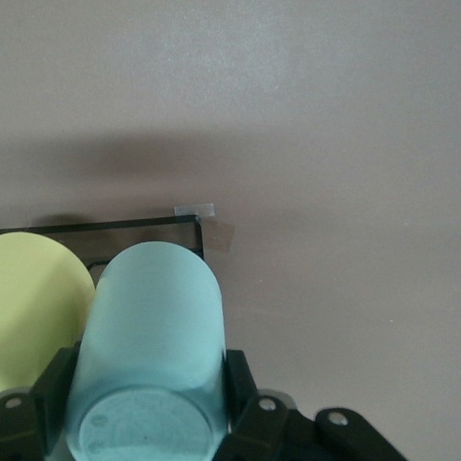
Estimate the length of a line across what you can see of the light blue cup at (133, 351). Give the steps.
Real size ≈ 5.6 cm
Edge pixels: (80, 351), (223, 351)
Size in the image = 223 - 80 = 143 px
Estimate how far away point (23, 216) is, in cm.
29.1
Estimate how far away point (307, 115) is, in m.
0.262
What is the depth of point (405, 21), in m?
0.241
